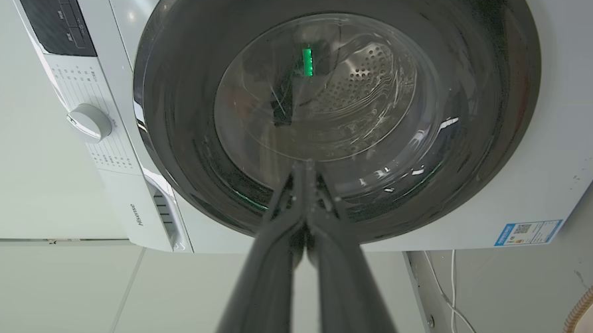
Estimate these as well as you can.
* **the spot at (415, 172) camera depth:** 49.6 cm
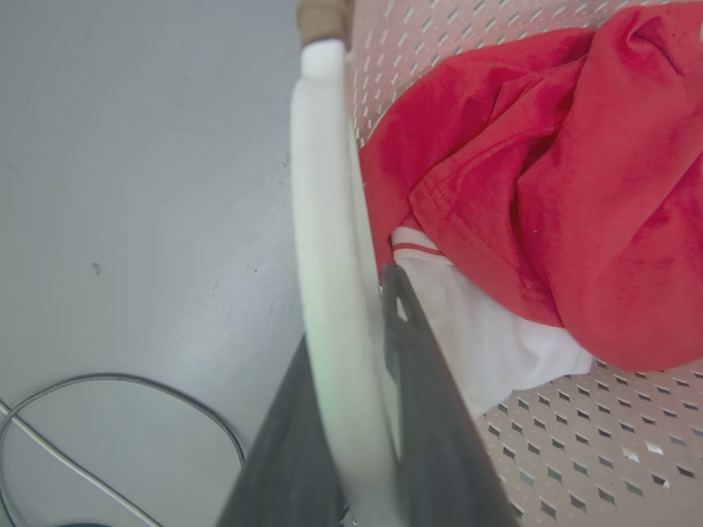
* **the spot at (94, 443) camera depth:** 44.3 cm
